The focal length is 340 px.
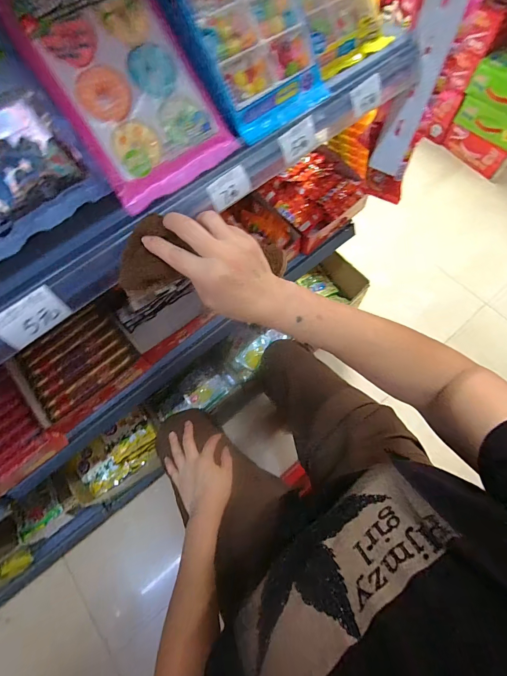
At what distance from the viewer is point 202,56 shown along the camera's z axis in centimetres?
33.0

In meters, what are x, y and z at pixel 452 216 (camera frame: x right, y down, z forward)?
(0.782, -0.482, 1.321)

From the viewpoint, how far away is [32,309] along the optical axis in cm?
32.3

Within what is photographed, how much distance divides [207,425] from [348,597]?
1.653ft

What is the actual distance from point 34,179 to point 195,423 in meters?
0.518

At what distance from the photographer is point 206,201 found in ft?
1.222

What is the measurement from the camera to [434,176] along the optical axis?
138.6 centimetres

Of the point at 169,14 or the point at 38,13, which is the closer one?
the point at 38,13

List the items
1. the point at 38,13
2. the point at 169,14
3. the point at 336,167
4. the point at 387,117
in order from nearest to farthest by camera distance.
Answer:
the point at 38,13 → the point at 169,14 → the point at 387,117 → the point at 336,167

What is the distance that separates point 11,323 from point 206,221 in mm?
212

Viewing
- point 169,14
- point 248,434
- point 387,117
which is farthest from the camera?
point 248,434

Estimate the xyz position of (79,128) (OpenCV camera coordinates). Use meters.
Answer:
(-0.168, -0.204, 0.310)

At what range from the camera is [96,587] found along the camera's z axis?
3.215 feet

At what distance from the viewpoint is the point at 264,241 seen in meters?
0.684

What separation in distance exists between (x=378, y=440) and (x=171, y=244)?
18.71 inches

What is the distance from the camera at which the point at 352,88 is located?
1.334 ft

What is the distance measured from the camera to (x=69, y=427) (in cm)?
59.3

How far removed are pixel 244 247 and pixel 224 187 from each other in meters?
0.107

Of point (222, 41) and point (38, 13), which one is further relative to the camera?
point (222, 41)

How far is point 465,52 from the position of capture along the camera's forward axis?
119.6 cm

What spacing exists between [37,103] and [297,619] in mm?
509

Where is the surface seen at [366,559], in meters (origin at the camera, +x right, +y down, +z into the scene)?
(0.082, 0.161, 0.256)

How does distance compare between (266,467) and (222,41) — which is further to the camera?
(266,467)
